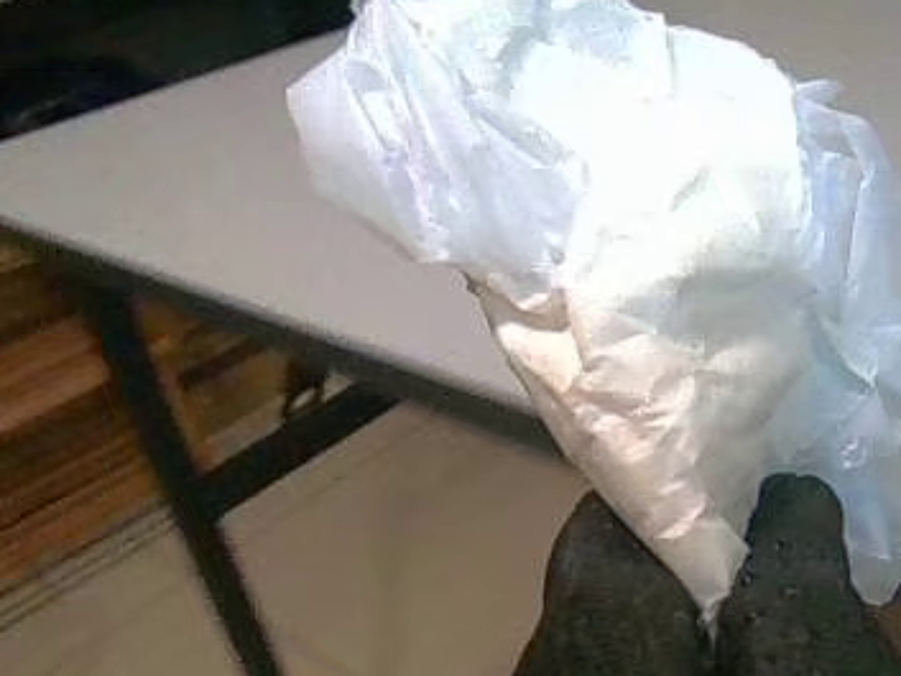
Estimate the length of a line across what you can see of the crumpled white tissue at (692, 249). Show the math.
Actual size ≈ 3.9 cm
Opposite edges: (532, 396), (845, 111)
Apparent size = sqrt((845 - 532)^2 + (396 - 111)^2) = 423 px
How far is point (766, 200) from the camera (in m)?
0.086
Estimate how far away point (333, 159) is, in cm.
8.9
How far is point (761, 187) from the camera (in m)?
0.086
